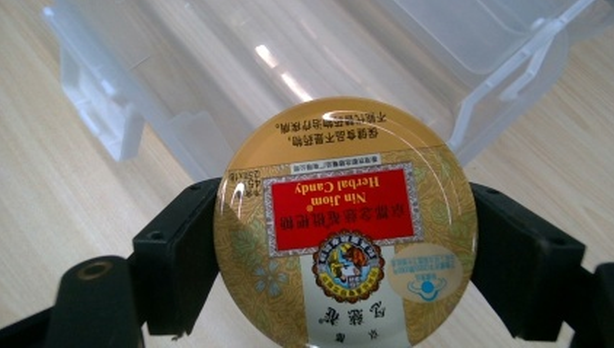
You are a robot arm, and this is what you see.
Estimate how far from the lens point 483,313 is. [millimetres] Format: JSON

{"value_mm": 224}

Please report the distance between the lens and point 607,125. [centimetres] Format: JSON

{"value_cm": 26.2}

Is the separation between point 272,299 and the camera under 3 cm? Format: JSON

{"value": false}

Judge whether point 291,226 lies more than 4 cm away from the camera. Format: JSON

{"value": true}

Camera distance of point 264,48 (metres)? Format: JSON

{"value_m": 0.268}

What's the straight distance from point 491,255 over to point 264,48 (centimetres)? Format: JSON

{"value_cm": 24.2}

